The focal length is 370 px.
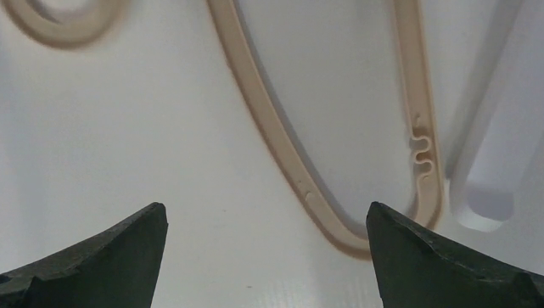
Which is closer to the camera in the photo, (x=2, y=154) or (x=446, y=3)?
(x=446, y=3)

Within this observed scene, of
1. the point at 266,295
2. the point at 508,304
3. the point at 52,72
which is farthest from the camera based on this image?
the point at 266,295

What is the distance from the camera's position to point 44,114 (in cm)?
23.2

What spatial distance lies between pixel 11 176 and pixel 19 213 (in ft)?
0.087

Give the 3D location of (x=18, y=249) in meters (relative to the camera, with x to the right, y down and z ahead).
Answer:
(-0.182, 0.069, 0.257)

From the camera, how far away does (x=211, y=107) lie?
225 mm

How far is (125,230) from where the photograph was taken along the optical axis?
10.8 centimetres

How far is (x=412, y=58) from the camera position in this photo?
8.31 inches

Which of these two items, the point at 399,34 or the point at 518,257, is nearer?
the point at 399,34

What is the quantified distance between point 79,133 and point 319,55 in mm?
158

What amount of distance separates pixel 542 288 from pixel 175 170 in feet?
0.669

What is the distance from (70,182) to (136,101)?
0.074 meters

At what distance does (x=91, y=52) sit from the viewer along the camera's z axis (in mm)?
221

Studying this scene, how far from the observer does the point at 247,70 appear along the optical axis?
0.716ft

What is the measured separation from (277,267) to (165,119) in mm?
123

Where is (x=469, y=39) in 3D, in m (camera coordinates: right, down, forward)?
(0.111, -0.064, 0.207)

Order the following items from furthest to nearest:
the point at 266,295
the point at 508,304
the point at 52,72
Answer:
the point at 266,295
the point at 52,72
the point at 508,304

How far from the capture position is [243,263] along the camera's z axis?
248 millimetres

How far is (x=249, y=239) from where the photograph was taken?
24.4 cm

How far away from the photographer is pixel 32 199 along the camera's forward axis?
9.70 inches

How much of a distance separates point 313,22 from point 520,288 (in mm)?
177

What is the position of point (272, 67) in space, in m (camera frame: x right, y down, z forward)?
(0.000, -0.051, 0.217)

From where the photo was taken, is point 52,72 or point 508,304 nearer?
point 508,304
